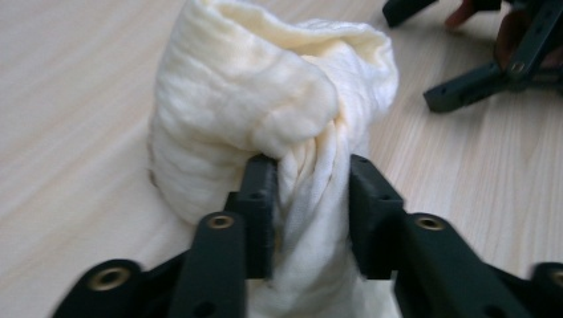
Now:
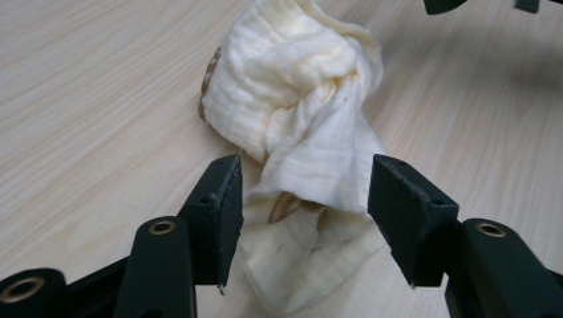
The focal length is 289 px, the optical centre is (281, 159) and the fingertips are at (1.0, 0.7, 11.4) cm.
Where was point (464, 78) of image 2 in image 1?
[465, 112]
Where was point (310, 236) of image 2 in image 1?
out of view
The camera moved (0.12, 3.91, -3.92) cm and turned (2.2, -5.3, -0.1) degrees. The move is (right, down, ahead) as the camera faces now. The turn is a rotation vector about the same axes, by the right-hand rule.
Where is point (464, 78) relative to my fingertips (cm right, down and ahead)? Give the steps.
In image 1: (465, 112)
Lens distortion: small
Corrected for the turn = (465, 112) rotated by (-2.2, 5.3, 0.1) degrees = (504, 121)
Shift in y = 121 - 78 = 43 px
Pixels from centre = 121 - 159 = -38 px
Depth = (focal length × move down - pixels from centre × move ahead) / shift = (289 × 3.91 - (-38) × (-3.92)) / 43 = (1129.99 - 148.96) / 43 = 981.03 / 43 = 22.8 cm
Right of the camera = (x - centre x) × depth / focal length = (464 - 281) × 22.8 / 289 = 14.4 cm
Down from the camera = (y - centre y) × depth / focal length = (78 - 159) × 22.8 / 289 = -6.4 cm
Offset = (right, down, depth) - fingertips = (14.4, -6.4, 22.8) - (1.0, 0.7, 11.4) = (13.4, -7.1, 11.4) cm
Would closing now pinch that exact spot? no
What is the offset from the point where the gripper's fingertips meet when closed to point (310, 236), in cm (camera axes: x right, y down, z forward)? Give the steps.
In image 1: out of view, so can't triangulate
Depth ≈ 14.2 cm
Right of the camera = (x - centre x) × depth / focal length = (310 - 281) × 14.2 / 289 = 1.4 cm
Down from the camera = (y - centre y) × depth / focal length = (236 - 159) × 14.2 / 289 = 3.8 cm
Offset = (right, down, depth) - fingertips = (1.4, 3.8, 14.2) - (1.0, 0.7, 11.4) = (0.4, 3.1, 2.8) cm
Would closing now pinch that exact spot? no
